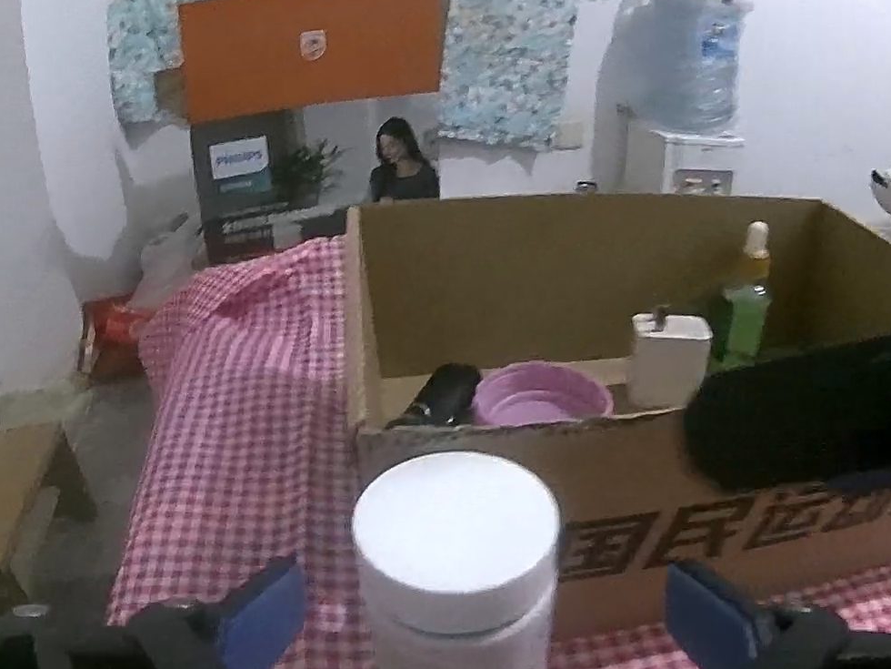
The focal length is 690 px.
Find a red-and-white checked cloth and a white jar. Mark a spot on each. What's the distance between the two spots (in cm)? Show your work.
Red-and-white checked cloth: pixel (248, 477), depth ~ 34.6 cm
White jar: pixel (455, 538), depth ~ 16.7 cm
Difference across the image ~ 11.6 cm
Depth difference = 34.6 - 16.7 = 17.9 cm
Total distance = sqrt(difference across the image**2 + depth difference**2) = sqrt(11.6**2 + 17.9**2) = 21.3 cm
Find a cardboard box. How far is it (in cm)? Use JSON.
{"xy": [490, 283], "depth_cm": 40.5}
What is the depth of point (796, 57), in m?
1.75
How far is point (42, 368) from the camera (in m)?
1.30
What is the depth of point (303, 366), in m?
0.43
